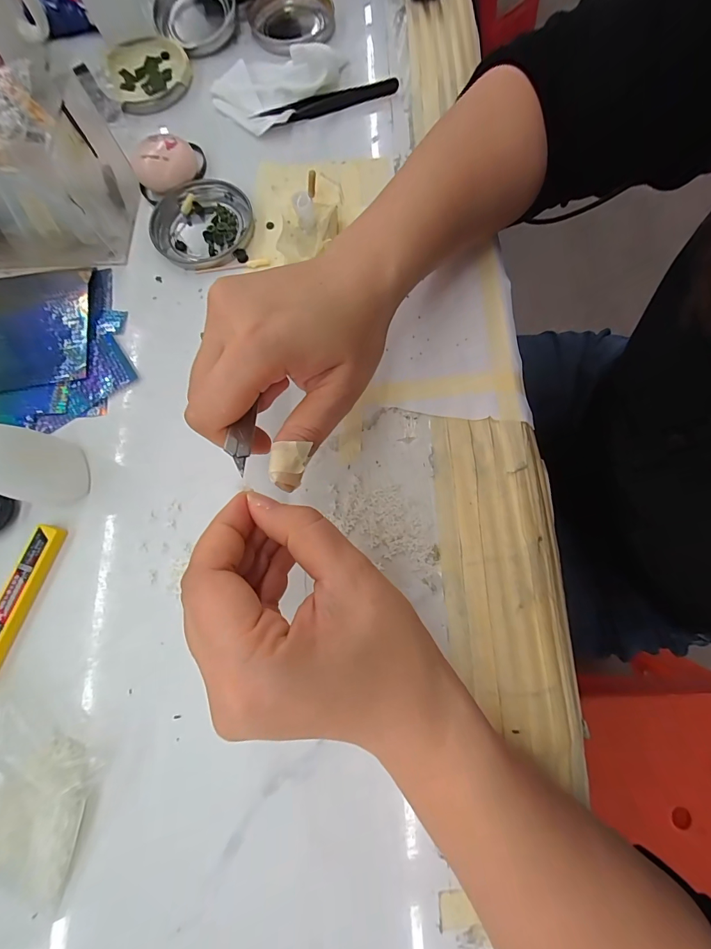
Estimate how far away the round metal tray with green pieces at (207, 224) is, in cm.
29.2
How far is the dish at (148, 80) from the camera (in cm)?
33.4
